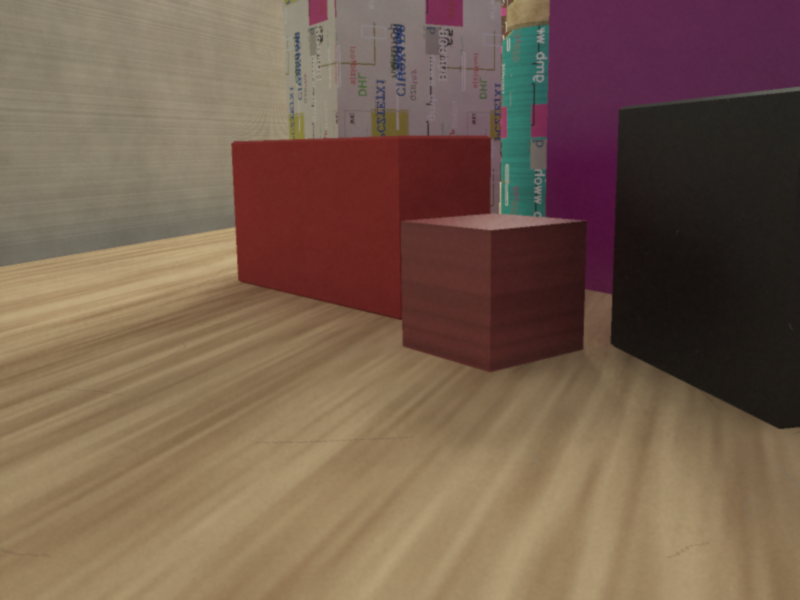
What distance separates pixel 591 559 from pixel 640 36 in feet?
0.748

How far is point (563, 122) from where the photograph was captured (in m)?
0.327

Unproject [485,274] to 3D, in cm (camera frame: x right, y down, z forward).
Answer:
(2.2, -0.6, 20.5)

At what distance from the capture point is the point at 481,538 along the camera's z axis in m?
0.120

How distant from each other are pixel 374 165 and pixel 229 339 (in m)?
0.076

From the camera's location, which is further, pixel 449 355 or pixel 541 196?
pixel 541 196

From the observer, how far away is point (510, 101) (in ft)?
1.491

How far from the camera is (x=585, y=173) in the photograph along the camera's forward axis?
320 millimetres

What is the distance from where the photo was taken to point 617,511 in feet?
0.419

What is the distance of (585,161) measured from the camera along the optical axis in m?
0.319

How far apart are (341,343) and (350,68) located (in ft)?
0.592

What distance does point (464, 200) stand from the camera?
283 mm

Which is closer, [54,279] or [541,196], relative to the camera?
[54,279]

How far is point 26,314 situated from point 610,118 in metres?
0.227

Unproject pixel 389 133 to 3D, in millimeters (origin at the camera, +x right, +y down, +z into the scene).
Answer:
(-5, -80, 391)

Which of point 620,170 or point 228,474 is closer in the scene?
point 228,474

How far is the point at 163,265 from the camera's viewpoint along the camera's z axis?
41.3 centimetres

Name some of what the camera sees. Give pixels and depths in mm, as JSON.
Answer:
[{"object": "block", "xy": [348, 210], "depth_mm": 286}]
